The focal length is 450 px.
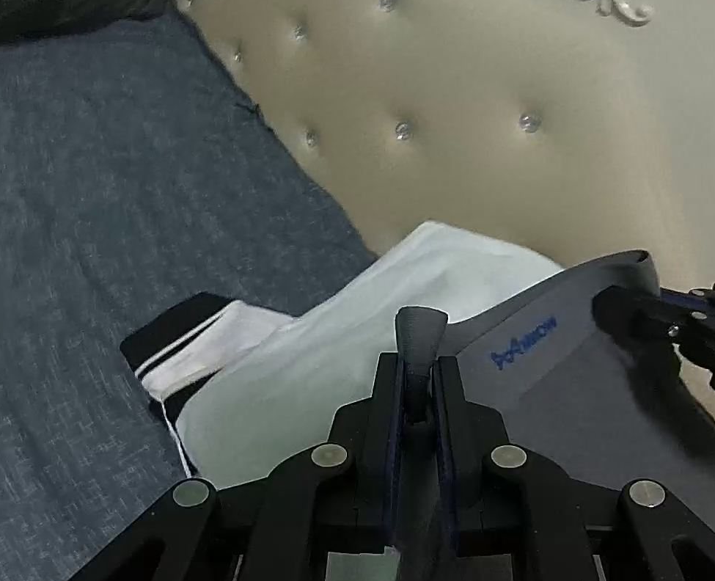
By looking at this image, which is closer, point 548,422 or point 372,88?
point 548,422

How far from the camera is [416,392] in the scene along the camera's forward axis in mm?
110

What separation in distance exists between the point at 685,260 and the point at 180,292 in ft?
1.47

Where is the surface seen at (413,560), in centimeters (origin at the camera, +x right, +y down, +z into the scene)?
(1.4, 8.0, 11.5)

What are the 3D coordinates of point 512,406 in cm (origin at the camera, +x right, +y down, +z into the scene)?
(5.8, 4.6, 16.3)

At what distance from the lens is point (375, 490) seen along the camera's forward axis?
74 millimetres

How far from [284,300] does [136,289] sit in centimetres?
14.3

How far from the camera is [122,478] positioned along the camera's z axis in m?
0.28

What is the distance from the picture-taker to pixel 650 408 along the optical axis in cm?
17.0

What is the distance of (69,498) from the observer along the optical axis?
0.830 feet

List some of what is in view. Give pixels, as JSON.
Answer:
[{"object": "white shirt", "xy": [339, 332]}]

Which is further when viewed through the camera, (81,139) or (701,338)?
(81,139)

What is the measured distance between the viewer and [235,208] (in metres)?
0.46

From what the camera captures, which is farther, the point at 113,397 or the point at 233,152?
the point at 233,152

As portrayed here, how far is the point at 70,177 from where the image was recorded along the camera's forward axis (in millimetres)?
387

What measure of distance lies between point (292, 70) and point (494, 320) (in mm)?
442

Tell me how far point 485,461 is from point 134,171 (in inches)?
18.18

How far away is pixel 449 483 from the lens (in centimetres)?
7.6
